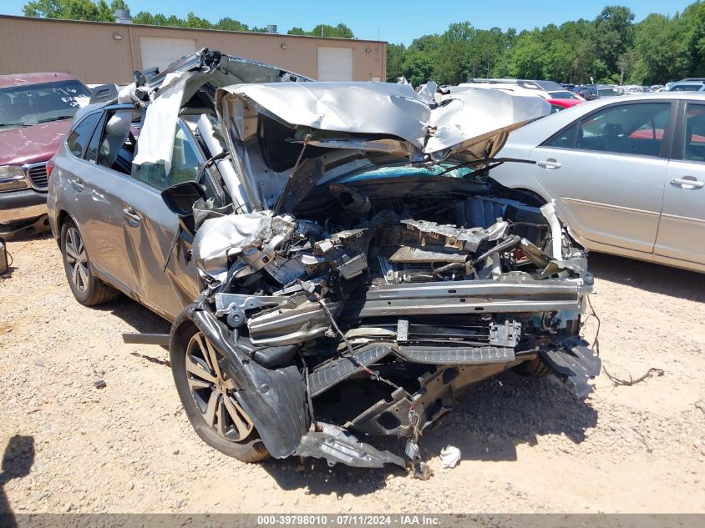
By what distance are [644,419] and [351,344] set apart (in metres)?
1.91

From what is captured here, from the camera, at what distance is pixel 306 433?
2660mm

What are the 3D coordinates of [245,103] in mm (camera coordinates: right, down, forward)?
(-570, -857, 2948)

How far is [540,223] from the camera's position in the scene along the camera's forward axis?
11.8 feet

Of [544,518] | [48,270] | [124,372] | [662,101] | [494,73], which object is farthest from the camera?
[494,73]

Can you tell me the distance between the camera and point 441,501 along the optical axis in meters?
2.69

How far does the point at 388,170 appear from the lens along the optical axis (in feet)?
12.1

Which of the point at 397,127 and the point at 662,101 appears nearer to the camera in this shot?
the point at 397,127

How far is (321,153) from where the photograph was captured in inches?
121

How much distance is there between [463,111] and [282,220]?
49.1 inches

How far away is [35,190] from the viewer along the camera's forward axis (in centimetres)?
741

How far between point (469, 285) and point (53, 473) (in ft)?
7.94

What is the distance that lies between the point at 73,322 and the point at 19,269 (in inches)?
83.6

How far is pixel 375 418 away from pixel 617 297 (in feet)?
11.1

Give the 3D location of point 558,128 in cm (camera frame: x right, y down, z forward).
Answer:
(212, -140, 572)

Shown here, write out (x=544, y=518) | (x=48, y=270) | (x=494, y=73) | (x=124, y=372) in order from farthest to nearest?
(x=494, y=73) → (x=48, y=270) → (x=124, y=372) → (x=544, y=518)

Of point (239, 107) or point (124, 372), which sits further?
point (124, 372)

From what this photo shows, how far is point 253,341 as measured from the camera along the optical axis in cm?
272

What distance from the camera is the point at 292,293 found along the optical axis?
2.82 m

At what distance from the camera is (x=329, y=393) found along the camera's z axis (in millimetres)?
3092

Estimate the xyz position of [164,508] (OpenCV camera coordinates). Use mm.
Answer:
(-923, 1199, 2720)

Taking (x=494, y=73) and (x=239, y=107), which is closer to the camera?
(x=239, y=107)

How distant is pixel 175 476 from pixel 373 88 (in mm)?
2378
